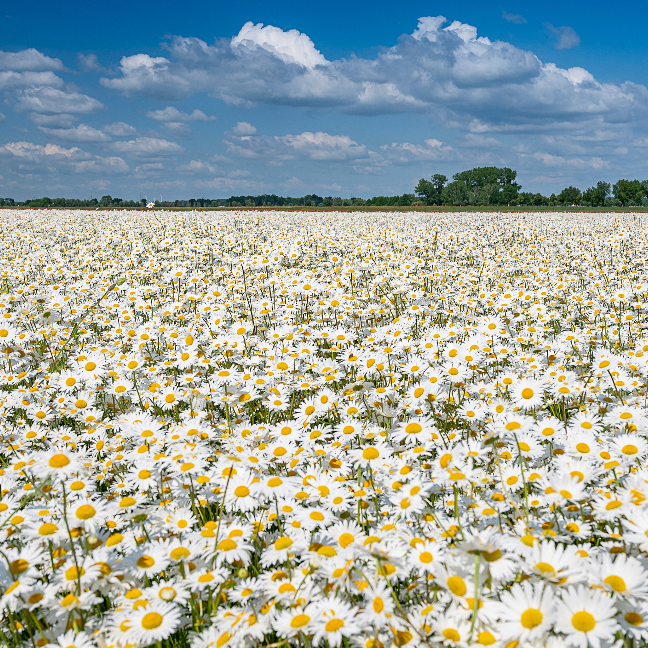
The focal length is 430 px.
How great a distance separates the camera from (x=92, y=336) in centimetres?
681

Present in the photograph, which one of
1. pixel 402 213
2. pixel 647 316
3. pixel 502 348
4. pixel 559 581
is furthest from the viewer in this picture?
pixel 402 213

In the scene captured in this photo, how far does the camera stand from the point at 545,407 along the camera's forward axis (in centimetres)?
409

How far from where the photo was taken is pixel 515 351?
5.31 m

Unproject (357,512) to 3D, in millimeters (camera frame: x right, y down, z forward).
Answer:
(203, 1157, 2646)

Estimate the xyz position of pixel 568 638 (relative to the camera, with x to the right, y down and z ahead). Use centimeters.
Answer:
(87, 112, 153)

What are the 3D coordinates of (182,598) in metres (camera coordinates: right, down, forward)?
(-0.66, 1.27, 2.00)

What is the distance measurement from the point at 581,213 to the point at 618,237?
94.6 ft

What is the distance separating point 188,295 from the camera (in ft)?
25.0

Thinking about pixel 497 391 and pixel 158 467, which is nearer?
pixel 158 467

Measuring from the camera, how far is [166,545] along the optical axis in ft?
7.64

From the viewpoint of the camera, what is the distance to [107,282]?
9203mm

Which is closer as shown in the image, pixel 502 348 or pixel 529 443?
pixel 529 443

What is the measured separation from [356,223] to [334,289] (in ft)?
50.6

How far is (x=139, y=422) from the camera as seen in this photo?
11.9ft

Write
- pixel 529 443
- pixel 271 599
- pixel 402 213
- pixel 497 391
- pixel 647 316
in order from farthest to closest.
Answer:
1. pixel 402 213
2. pixel 647 316
3. pixel 497 391
4. pixel 529 443
5. pixel 271 599

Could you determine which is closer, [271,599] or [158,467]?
[271,599]

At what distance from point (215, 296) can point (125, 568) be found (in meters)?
5.52

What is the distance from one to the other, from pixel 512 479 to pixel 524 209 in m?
55.8

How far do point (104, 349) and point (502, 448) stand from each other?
4724mm

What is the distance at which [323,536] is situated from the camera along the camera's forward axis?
2.35m

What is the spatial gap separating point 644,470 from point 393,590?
71.1 inches

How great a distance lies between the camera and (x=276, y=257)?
847 cm
